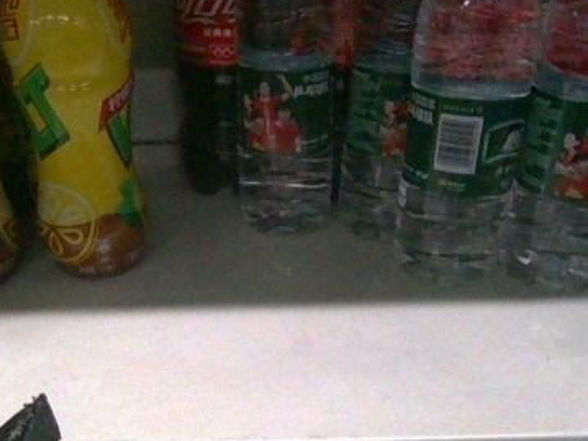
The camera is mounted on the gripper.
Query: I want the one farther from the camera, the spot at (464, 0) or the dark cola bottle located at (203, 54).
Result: the dark cola bottle located at (203, 54)
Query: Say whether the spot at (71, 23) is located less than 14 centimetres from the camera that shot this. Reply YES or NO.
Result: NO
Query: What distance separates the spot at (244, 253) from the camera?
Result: approximately 43.9 centimetres
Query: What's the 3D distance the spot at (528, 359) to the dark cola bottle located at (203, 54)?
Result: approximately 29.1 centimetres
